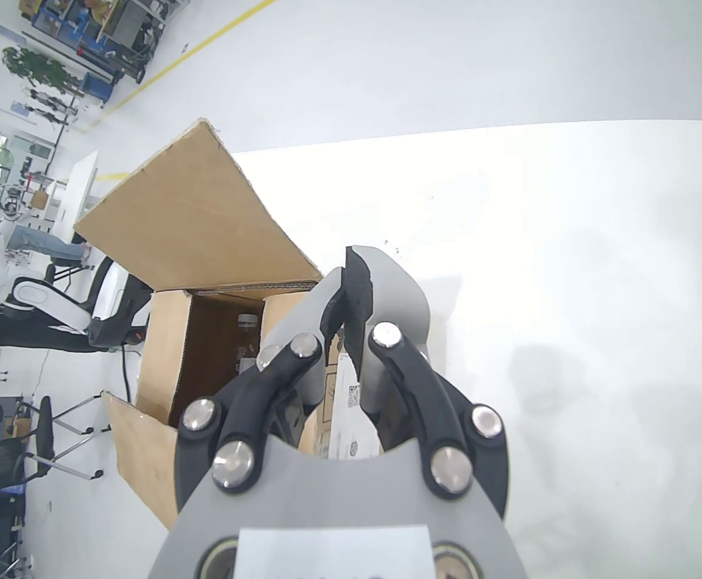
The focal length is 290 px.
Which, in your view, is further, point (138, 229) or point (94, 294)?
point (94, 294)

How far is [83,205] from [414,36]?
2.010m

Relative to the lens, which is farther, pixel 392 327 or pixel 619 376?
pixel 619 376

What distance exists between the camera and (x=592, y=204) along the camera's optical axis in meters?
0.244

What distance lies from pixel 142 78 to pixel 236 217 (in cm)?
557.6

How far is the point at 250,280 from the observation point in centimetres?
25.1

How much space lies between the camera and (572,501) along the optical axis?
0.740 ft

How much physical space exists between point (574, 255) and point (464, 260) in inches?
3.89

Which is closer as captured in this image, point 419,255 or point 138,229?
point 138,229

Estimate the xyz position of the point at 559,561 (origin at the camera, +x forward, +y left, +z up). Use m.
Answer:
(0.223, -0.170, -0.222)

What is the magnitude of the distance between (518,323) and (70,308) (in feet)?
8.451

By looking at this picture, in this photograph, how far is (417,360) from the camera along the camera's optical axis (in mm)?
82

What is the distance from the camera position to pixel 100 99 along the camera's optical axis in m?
4.774

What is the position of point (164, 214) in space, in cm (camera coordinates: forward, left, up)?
(19.8, 13.5, 5.3)

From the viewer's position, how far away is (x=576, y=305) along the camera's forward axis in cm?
24.3

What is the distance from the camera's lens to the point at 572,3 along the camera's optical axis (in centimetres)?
79.7

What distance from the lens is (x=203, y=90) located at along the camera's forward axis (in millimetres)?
2367
